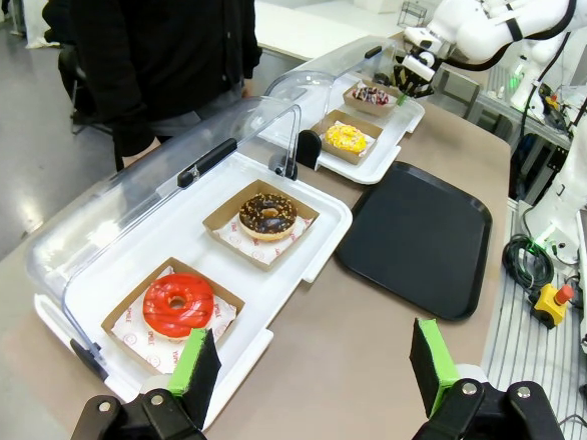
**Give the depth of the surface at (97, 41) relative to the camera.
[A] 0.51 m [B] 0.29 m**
A

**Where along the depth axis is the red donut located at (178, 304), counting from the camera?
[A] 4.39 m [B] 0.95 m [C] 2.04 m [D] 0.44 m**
D

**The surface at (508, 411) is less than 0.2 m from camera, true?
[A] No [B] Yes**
B

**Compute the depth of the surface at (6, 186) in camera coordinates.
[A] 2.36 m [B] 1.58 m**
B

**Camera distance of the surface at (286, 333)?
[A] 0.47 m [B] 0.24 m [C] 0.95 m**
A

